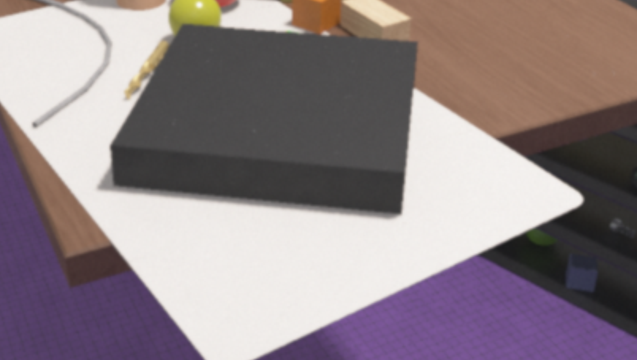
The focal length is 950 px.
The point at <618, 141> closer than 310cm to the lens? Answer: Yes
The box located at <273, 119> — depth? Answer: 67.9cm from the camera.
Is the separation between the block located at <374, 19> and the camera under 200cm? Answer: Yes
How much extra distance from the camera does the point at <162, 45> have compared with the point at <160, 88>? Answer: My estimate is 11.5cm.
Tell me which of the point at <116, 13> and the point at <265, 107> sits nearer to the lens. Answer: That's the point at <265, 107>.
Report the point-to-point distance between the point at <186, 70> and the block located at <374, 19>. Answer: I get 19.7cm.
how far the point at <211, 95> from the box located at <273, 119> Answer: That's roughly 5.8cm.
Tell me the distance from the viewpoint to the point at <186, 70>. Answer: Approximately 73.7cm.
